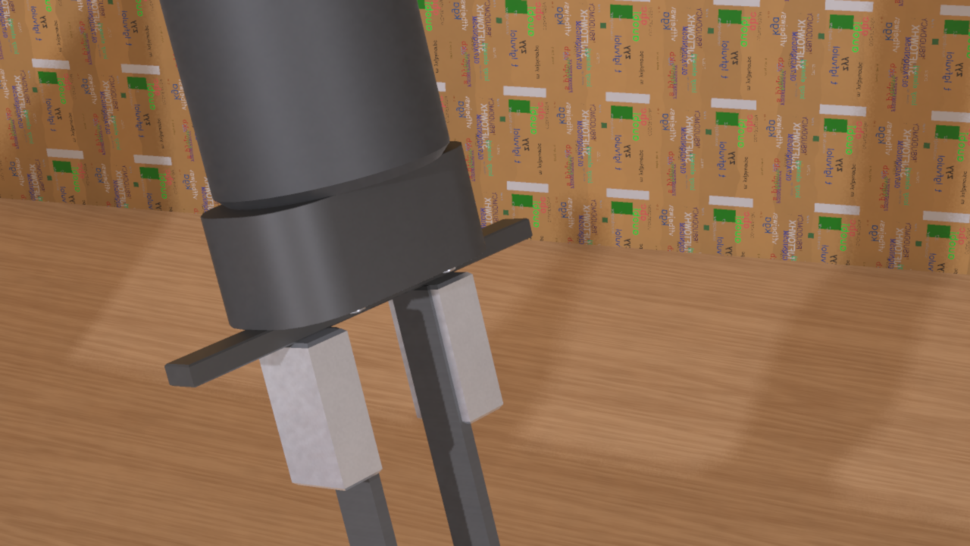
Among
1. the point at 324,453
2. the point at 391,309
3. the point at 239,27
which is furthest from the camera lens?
the point at 391,309

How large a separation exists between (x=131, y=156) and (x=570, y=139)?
77.8 cm

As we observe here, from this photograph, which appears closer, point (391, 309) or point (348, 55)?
point (348, 55)

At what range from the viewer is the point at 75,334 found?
267.7 centimetres

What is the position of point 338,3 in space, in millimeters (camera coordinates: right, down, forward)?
(-36, -67, 434)

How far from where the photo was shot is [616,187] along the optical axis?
282.3 cm

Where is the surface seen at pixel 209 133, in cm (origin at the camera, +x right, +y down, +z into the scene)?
(-7.0, -3.6, 45.0)

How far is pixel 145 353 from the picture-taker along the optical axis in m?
2.614

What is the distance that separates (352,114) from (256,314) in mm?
58

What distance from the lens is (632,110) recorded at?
275.5 cm

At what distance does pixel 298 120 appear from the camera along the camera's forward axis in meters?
0.437

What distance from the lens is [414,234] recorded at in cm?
46.3

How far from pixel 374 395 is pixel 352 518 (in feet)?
6.585

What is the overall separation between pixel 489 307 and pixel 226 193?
7.387 feet

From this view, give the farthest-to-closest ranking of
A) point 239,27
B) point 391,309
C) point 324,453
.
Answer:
point 391,309 > point 324,453 > point 239,27

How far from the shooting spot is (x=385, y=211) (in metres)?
0.456

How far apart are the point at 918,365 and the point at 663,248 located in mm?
509

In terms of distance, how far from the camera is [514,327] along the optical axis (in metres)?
2.641

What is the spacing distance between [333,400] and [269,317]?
0.028 metres

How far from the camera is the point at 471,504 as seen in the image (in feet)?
1.646

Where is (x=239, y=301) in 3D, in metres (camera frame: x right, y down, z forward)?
(-0.064, 0.007, 0.455)

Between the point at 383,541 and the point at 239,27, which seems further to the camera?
the point at 383,541
